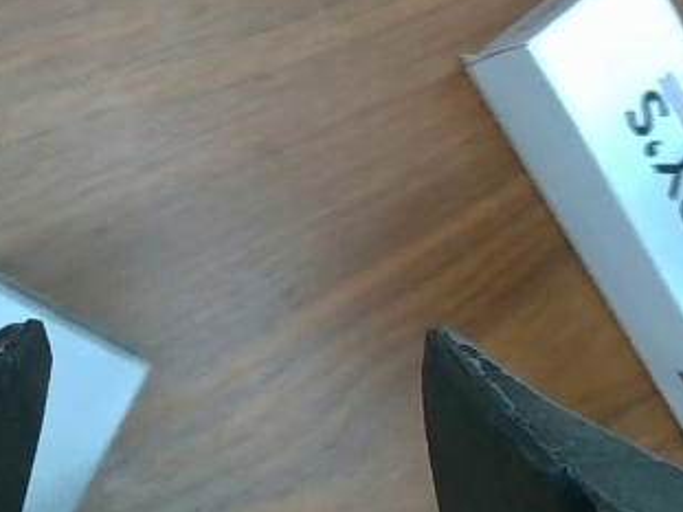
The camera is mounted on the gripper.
Q1. For this image, is the camera closer to point [174, 433] or not, when compared with point [506, 326]?
A1. Yes.

Q2. Measure how far point [174, 433] and point [66, 412] are from each other. Answer in cm.
A2. 5.3cm.

Q3. how far away is point [286, 12] from the camera in this shot
Answer in cm.
A3. 24.5cm.

